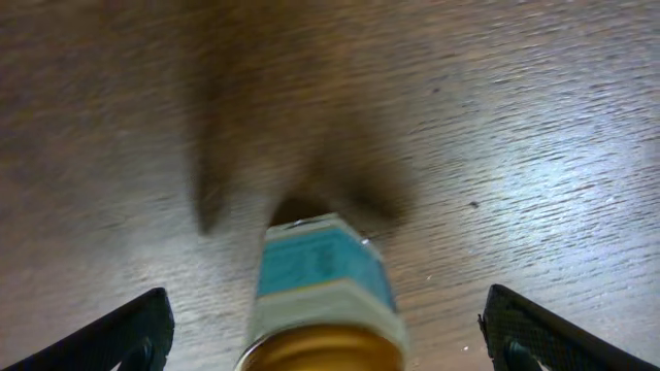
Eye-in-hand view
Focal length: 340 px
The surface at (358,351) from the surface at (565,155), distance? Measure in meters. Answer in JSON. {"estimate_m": 0.088}
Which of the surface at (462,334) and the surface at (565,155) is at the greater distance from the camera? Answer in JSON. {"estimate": "surface at (462,334)"}
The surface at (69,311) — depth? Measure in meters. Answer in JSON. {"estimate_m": 0.121}
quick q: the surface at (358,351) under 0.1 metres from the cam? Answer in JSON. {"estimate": true}
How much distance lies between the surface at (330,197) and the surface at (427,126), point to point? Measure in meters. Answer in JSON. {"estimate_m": 0.036}
